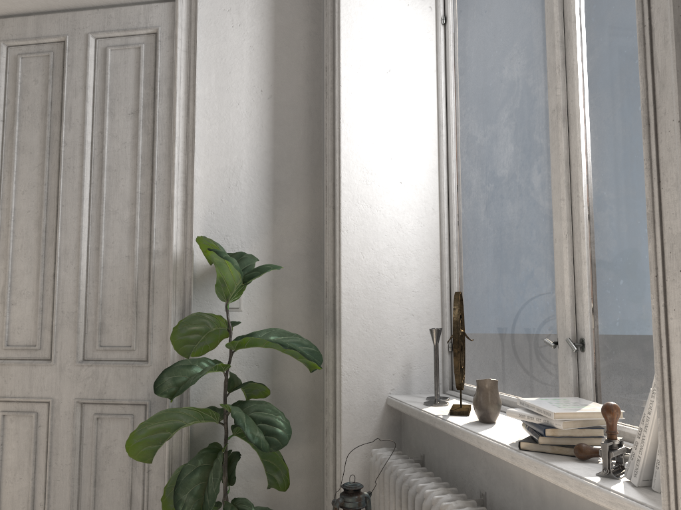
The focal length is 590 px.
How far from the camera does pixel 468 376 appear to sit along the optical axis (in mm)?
2450

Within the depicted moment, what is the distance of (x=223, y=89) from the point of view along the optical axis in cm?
285

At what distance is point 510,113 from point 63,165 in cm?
209

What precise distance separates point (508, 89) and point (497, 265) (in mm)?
655

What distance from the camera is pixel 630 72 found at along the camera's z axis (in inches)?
61.1

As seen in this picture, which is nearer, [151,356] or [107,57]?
[151,356]

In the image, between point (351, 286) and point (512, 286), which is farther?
point (351, 286)

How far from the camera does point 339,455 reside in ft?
8.07

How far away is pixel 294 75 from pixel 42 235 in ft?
4.79

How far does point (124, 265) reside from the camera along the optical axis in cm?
279

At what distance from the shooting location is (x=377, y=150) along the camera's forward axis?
8.57 feet

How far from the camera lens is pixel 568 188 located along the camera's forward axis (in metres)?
1.76

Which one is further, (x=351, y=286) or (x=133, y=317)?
(x=133, y=317)

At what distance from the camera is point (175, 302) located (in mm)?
2699

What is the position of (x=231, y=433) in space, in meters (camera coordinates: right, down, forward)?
(-0.50, 0.80, 2.71)

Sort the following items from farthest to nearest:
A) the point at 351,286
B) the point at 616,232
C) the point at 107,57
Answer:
the point at 107,57, the point at 351,286, the point at 616,232

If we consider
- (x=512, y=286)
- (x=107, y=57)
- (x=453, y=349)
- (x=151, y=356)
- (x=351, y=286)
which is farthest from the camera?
(x=107, y=57)

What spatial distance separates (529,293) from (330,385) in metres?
0.98

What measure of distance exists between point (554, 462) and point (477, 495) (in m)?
0.55

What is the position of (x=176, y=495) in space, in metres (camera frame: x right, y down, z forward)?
(-0.59, 0.85, 2.13)

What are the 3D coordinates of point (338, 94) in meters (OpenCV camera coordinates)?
(-0.01, -0.73, 2.61)

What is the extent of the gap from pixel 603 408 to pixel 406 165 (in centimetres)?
158

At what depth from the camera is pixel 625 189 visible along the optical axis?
5.13 ft
